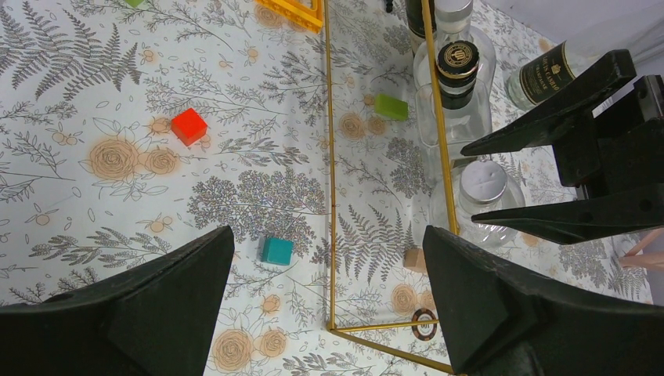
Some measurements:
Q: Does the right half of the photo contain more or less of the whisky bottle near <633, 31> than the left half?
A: more
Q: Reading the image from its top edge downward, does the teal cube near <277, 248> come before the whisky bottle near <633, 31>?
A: no
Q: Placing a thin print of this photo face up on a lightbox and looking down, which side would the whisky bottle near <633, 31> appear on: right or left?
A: right
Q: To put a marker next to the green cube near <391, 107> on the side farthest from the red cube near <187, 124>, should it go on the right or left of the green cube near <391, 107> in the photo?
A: right
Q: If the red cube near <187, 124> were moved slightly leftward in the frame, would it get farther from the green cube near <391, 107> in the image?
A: yes
